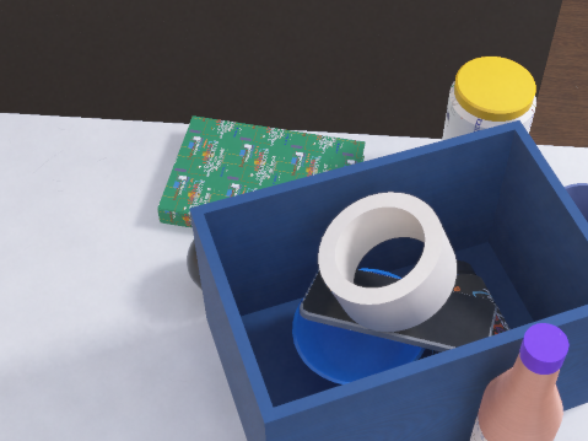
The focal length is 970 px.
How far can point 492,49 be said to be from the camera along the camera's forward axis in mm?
1377

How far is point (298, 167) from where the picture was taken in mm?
1011

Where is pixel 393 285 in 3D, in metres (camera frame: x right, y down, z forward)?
(0.077, 0.051, 0.755)

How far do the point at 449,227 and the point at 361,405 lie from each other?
27.4 centimetres

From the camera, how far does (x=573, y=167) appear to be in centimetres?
103.7

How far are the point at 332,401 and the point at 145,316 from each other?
29.8 centimetres

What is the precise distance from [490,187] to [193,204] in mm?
296

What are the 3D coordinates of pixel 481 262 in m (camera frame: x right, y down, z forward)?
(0.187, 0.042, 0.960)

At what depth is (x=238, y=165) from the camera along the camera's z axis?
1.014 metres

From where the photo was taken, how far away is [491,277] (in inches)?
37.36

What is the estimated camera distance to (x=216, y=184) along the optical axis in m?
0.999

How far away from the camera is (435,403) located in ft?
2.467

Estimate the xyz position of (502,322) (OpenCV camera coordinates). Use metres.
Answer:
(0.183, 0.089, 0.846)

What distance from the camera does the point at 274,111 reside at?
1.520 meters

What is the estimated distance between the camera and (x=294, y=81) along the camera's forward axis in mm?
1465

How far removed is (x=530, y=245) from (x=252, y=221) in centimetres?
25.8
